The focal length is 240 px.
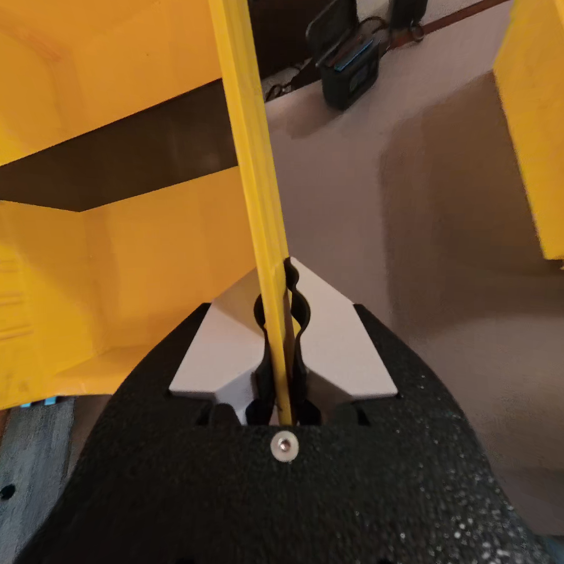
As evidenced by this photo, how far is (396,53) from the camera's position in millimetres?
357

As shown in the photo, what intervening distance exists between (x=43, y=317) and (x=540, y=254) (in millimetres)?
448

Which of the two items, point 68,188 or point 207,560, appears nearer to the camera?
point 207,560

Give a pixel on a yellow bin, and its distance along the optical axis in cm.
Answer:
(244, 122), 8.6 cm

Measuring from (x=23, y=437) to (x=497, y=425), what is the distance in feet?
7.285

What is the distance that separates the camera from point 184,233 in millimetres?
190

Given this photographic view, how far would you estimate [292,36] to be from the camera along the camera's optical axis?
415 millimetres

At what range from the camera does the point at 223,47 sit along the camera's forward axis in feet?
0.251

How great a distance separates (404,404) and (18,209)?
26.8 cm

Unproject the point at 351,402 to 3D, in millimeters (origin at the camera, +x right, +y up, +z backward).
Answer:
(18, -32, -62)

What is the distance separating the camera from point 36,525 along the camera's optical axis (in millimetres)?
1173

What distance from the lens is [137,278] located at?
0.669 feet

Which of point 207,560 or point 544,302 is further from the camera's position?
point 544,302

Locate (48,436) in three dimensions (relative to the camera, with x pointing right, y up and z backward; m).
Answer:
(-1.343, -0.889, -1.363)

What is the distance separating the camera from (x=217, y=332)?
0.270 ft

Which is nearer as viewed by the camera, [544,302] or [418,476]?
[418,476]

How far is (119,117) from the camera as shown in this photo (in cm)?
18.7

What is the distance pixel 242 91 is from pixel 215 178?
0.328ft
